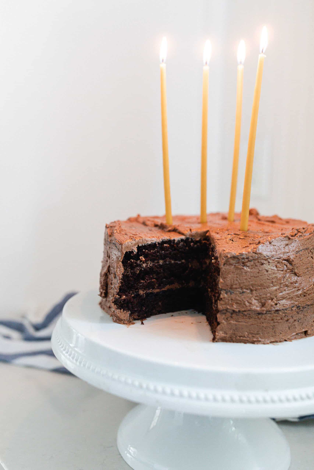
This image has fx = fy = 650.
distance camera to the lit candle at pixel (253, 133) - 42 cm.
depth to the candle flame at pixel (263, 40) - 42 cm.
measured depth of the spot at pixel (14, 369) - 52 cm.
